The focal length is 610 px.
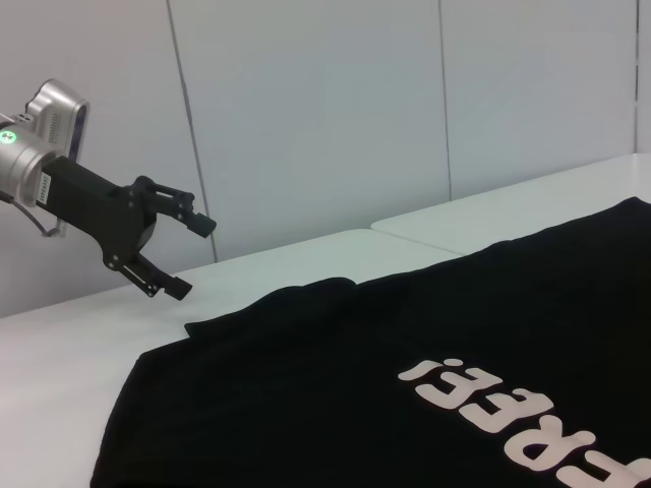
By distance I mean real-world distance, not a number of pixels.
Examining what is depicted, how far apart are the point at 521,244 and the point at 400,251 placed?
138 mm

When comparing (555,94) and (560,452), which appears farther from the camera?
(555,94)

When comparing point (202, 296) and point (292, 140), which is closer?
point (202, 296)

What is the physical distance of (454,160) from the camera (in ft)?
3.219

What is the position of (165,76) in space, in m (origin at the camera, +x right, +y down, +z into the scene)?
(-0.210, -0.214, 0.783)

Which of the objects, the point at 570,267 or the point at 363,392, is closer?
the point at 363,392

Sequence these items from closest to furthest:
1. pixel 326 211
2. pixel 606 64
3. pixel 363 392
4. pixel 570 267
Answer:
1. pixel 363 392
2. pixel 570 267
3. pixel 326 211
4. pixel 606 64

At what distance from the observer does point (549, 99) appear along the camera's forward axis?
1031 millimetres

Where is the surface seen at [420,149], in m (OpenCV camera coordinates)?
(0.137, -0.148, 0.952)

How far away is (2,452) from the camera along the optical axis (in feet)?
1.353

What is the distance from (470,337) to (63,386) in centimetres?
32.7

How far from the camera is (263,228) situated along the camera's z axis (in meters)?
0.875

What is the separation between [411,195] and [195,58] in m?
0.380

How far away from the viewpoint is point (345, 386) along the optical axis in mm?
436

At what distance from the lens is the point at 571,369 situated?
1.396 ft

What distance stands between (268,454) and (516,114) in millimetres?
801

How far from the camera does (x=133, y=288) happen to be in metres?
0.731

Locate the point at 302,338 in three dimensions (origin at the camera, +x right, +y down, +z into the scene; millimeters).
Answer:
(-24, 77, 515)

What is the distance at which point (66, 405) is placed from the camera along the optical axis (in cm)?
46.7

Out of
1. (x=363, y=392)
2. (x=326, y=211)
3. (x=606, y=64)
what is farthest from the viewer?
(x=606, y=64)

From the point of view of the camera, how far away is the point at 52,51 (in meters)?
0.727

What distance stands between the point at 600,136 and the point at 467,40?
32.8cm
